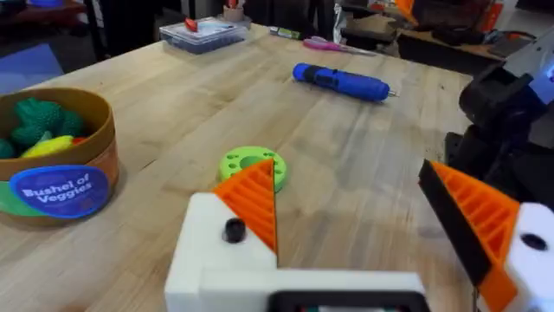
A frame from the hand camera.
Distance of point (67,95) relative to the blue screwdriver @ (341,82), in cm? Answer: 48.0 centimetres
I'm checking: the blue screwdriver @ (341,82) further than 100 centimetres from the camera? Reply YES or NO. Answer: NO
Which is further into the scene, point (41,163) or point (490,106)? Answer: point (490,106)
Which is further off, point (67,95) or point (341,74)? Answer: point (341,74)
